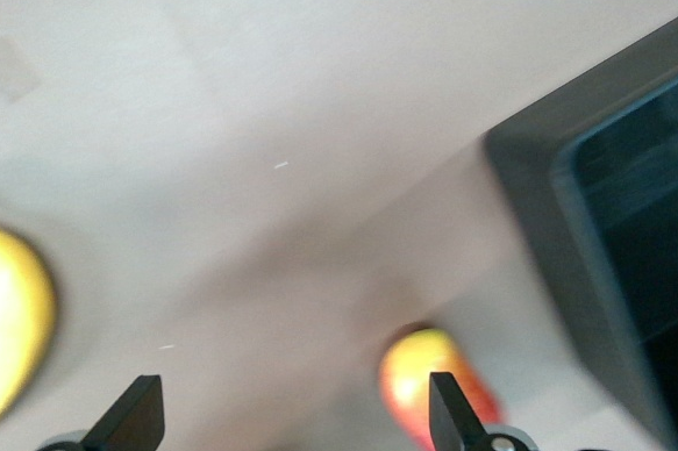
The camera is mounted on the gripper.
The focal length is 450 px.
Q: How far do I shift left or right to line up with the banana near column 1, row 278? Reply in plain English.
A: 17.2 cm to the left to line up with the banana near column 1, row 278.
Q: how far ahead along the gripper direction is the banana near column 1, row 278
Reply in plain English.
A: About 8.8 cm.
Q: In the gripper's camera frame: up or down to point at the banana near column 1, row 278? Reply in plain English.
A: I'd say up.
